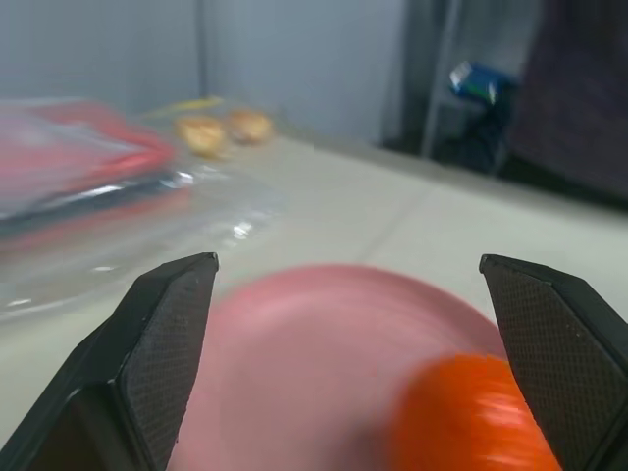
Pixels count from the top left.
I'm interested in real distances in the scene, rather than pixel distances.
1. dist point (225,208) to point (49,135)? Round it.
6in
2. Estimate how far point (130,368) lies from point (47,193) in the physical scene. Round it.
10in
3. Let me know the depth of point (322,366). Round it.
8in
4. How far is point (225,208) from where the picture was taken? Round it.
13in
